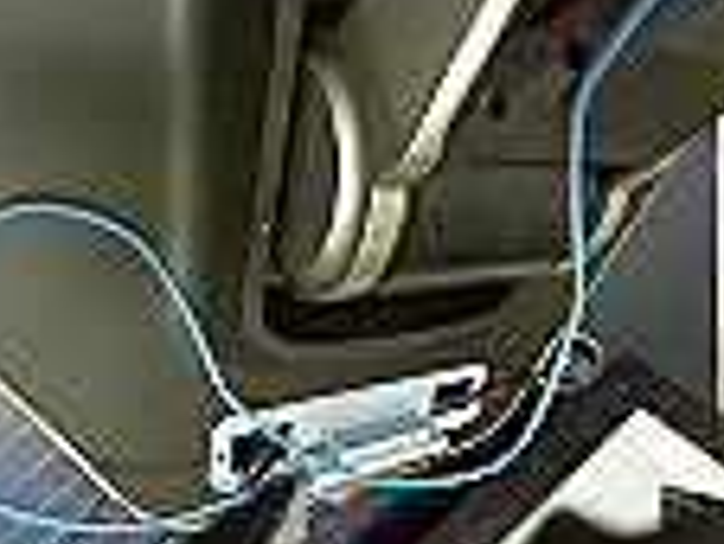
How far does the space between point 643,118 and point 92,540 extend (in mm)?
831

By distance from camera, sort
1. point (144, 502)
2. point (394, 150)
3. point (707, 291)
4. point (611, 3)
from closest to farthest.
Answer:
point (611, 3), point (394, 150), point (144, 502), point (707, 291)

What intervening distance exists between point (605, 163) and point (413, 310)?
153mm

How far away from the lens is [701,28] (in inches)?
7.35

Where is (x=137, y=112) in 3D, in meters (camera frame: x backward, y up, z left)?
(-0.261, 0.072, 0.101)

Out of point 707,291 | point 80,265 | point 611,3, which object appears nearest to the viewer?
point 611,3

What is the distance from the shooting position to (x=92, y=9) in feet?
0.784

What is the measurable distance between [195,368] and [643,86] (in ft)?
0.829

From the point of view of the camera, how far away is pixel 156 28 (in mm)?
254

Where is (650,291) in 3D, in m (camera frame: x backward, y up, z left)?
(-1.297, -0.044, -0.654)

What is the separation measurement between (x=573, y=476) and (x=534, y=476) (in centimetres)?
6.0

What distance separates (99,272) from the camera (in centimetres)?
27.3

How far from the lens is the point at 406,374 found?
1.346ft

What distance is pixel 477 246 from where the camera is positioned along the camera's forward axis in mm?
281

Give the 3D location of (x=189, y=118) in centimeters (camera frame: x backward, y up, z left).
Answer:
(-27.1, 7.2, 8.1)

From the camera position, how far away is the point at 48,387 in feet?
0.907

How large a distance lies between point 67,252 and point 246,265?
81 millimetres

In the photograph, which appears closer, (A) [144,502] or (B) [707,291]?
(A) [144,502]

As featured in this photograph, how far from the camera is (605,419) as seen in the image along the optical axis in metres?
0.960

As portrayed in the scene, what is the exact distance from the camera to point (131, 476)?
0.318 metres

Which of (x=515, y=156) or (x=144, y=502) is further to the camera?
(x=144, y=502)

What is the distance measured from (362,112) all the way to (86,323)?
16.7 cm

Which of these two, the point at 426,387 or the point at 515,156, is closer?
the point at 515,156
